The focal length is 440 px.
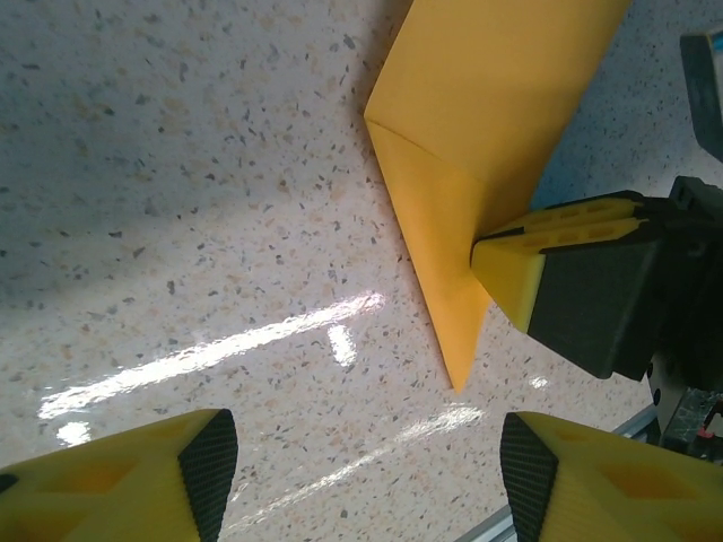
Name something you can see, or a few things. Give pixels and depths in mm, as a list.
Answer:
- paper plane (473, 148): 178 mm

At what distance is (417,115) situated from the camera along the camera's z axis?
0.531 ft

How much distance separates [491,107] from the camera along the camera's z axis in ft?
0.573

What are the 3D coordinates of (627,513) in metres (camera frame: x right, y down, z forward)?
(0.034, 0.031, 0.055)

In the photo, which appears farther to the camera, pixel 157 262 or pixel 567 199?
pixel 567 199

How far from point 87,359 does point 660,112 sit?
11.92 inches

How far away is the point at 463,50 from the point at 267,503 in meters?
0.189

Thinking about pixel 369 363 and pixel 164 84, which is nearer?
pixel 164 84

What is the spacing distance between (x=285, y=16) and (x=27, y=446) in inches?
5.77

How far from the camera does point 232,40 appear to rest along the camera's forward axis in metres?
0.126

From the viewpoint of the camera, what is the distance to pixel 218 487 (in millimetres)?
85

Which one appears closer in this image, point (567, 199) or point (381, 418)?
point (381, 418)

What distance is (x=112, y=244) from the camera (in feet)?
0.403

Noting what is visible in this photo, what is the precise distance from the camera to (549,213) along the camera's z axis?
0.628 feet

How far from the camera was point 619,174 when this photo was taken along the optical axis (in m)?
0.244

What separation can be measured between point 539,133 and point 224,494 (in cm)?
18.1

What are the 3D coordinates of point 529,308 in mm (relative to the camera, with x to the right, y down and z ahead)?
(65, 15, 170)

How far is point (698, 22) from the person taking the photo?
0.247 meters
